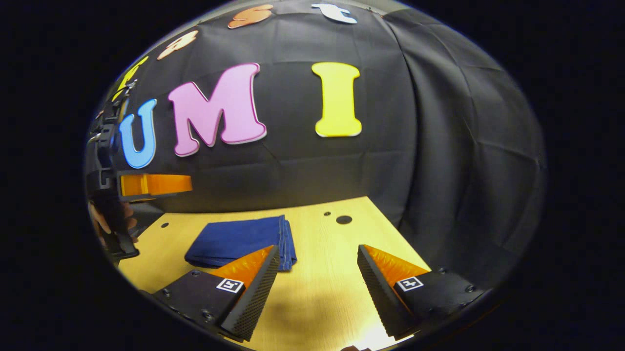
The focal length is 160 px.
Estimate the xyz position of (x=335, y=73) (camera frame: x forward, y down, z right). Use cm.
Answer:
(40.8, -40.0, 7.4)

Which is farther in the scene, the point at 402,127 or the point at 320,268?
the point at 402,127

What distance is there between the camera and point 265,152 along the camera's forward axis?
479 millimetres

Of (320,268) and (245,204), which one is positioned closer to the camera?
(320,268)

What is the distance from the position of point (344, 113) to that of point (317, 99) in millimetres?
104

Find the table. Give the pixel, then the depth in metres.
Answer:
(322,292), 0.242 metres

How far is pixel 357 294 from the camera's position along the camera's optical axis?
0.225 m

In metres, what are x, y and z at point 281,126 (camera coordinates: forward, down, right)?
(0.452, -0.188, -0.099)

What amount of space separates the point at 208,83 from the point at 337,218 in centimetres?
68.5

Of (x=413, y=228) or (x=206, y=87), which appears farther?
(x=413, y=228)

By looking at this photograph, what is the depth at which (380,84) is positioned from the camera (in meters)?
0.443

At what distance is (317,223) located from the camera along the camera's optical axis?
493 millimetres

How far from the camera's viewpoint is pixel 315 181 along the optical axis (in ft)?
1.816

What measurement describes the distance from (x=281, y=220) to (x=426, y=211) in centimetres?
58.2

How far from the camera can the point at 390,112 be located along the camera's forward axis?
19.22 inches

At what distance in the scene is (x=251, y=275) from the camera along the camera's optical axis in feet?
0.275

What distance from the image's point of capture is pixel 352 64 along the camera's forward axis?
400mm

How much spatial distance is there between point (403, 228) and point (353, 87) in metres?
0.734
